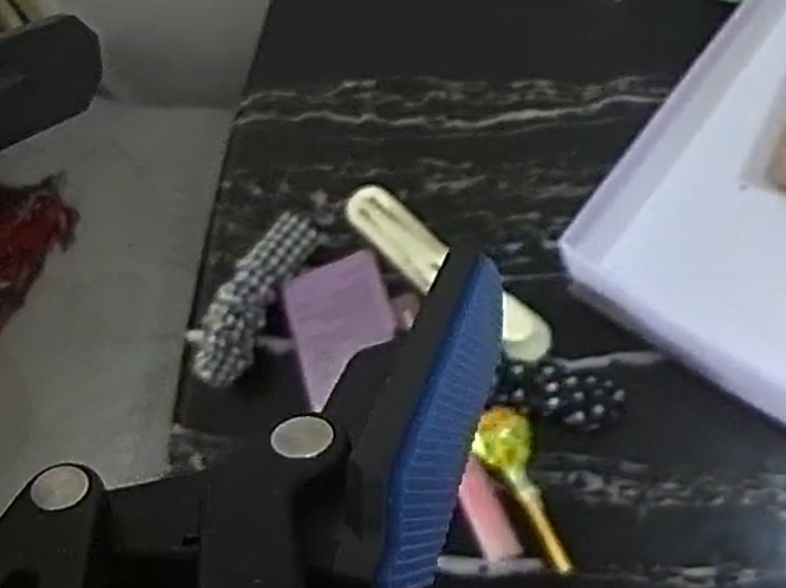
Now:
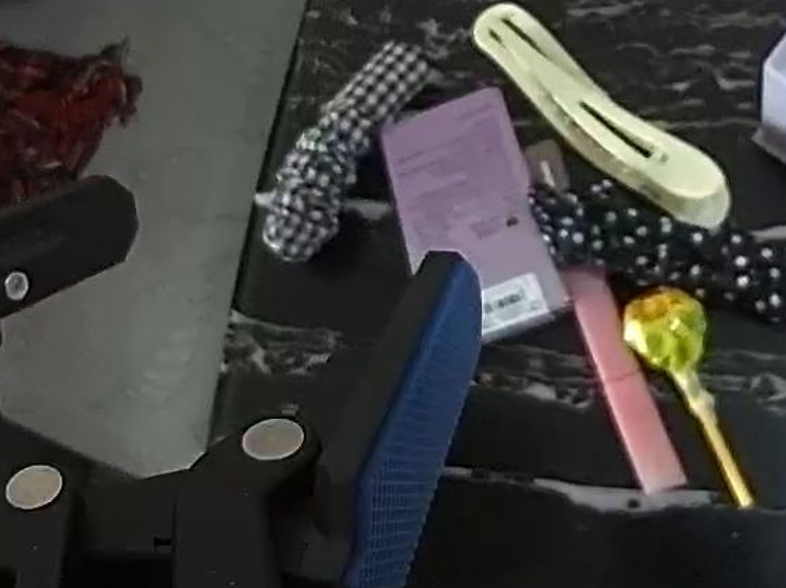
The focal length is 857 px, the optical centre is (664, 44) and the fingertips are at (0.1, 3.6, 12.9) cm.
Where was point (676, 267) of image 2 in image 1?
[504, 391]
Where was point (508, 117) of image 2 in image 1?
[379, 273]
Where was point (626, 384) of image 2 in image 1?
[472, 477]
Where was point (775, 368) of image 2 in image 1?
[588, 466]
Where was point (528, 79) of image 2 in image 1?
[391, 246]
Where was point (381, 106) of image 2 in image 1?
[281, 265]
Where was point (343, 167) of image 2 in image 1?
[255, 313]
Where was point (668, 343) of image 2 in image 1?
[499, 448]
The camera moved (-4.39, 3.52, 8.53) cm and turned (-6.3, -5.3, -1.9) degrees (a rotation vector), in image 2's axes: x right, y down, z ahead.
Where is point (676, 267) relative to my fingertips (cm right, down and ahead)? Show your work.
In image 1: (504, 391)
Lens distortion: too large to triangulate
Estimated depth ≈ 27.1 cm
Right of the camera = (x − centre x) × depth / focal length = (676 − 664) × 27.1 / 857 = 0.4 cm
Down from the camera = (y − centre y) × depth / focal length = (267 − 44) × 27.1 / 857 = 7.1 cm
Offset = (right, down, depth) − fingertips = (0.4, 7.1, 27.1) − (0.1, 3.6, 12.9) = (0.3, 3.5, 14.2) cm
Between the fingers? no
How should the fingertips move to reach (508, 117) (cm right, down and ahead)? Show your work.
In image 1: (379, 273)
Lens distortion: too large to triangulate
Estimated depth ≈ 31.1 cm
Right of the camera = (x − centre x) × depth / focal length = (508 − 664) × 31.1 / 857 = -5.7 cm
Down from the camera = (y − centre y) × depth / focal length = (117 − 44) × 31.1 / 857 = 2.6 cm
Offset = (right, down, depth) − fingertips = (-5.7, 2.6, 31.1) − (0.1, 3.6, 12.9) = (-5.8, -1.0, 18.2) cm
Between the fingers? no
